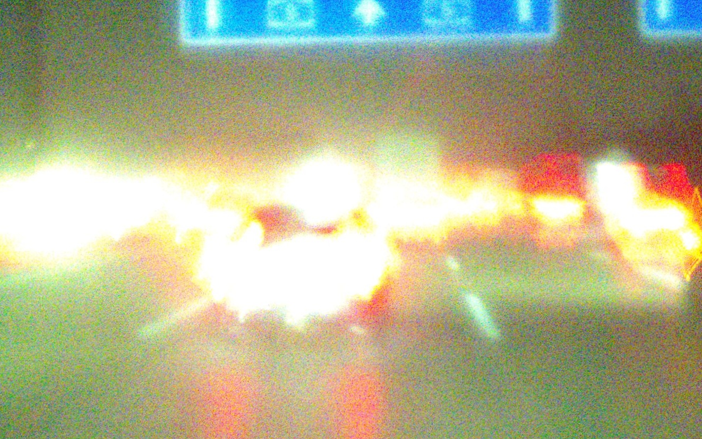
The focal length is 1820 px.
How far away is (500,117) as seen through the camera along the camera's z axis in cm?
4385

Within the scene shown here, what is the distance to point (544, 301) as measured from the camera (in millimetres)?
43821

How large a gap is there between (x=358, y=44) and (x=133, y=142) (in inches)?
233

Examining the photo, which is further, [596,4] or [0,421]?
[596,4]

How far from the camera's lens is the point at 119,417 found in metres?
12.5

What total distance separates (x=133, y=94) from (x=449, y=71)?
762 centimetres

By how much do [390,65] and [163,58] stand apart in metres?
5.45

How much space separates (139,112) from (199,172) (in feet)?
6.62

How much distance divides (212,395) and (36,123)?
3150 cm

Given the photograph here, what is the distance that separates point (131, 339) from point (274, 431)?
672cm

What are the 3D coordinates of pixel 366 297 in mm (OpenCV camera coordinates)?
(135, 690, 16240)

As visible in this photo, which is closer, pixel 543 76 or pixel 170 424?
pixel 170 424

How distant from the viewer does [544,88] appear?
143 ft

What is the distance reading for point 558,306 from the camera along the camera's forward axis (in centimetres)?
4383

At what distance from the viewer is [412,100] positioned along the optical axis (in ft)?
144

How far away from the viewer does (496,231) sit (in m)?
43.9

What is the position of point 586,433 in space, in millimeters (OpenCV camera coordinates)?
(1507, 1366, 11603)

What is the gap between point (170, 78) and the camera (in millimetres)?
43948

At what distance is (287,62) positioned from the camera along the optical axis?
43.9 meters

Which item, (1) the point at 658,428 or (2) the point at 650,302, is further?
(2) the point at 650,302

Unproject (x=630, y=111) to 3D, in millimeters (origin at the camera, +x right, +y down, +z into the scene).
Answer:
(6716, -2581, 43625)
